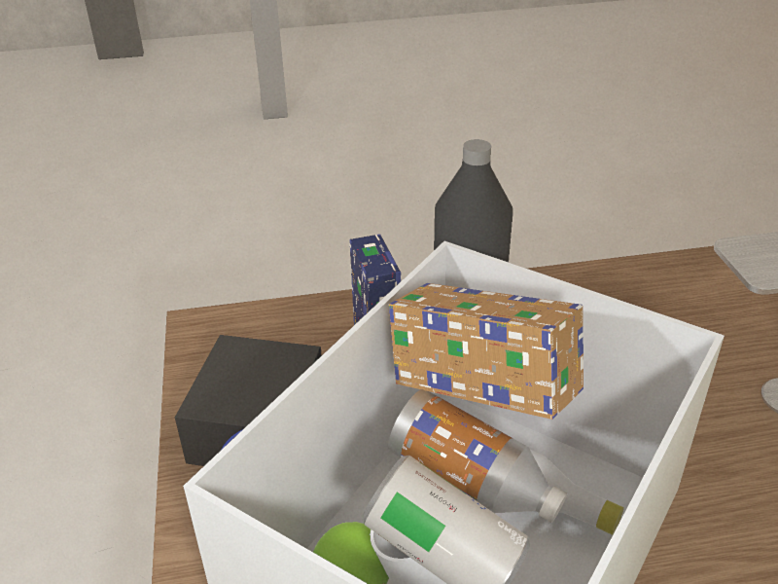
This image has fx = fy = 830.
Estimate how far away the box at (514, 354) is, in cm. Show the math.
Physical span ≈ 18.1 cm
Opposite edges: (392, 337), (583, 364)
Span in pixels = √((583 - 392)² + (364 - 337)²) = 193 px
Depth = focal length × physical span / span in pixels = 830 × 18.1 / 193 = 77.8 cm
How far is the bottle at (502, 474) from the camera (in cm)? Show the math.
Physical span ≈ 16.6 cm
Opposite edges: (399, 414), (559, 508)
Span in pixels = √((559 - 399)² + (508 - 414)²) = 186 px
Depth = focal length × physical span / span in pixels = 830 × 16.6 / 186 = 74.1 cm
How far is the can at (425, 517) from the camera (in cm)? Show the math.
Physical span ≈ 12.0 cm
Opposite edges: (379, 486), (512, 577)
Span in pixels = √((512 - 379)² + (577 - 486)²) = 161 px
Depth = focal length × physical span / span in pixels = 830 × 12.0 / 161 = 61.9 cm
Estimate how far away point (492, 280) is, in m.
0.88
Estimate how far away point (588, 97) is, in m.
3.19
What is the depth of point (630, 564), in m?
0.71
